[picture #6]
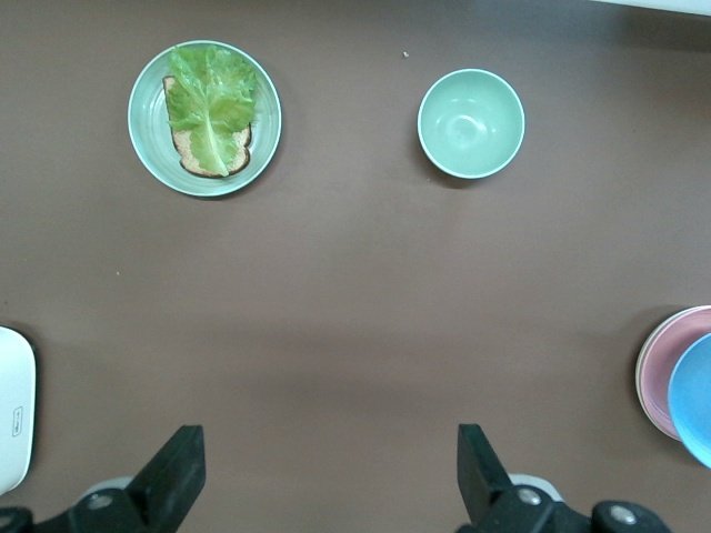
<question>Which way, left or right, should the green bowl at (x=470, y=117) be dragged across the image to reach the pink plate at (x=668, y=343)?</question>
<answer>right</answer>
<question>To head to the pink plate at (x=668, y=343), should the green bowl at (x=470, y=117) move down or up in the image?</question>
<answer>down</answer>
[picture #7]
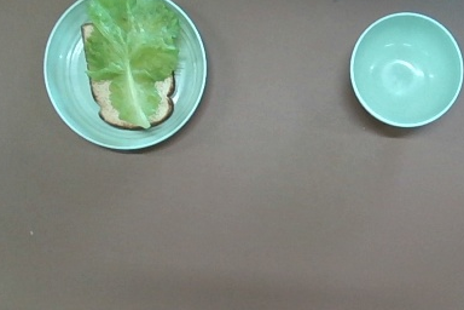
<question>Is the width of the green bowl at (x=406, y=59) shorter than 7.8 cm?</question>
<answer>nope</answer>
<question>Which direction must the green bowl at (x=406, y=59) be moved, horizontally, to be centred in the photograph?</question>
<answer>left</answer>
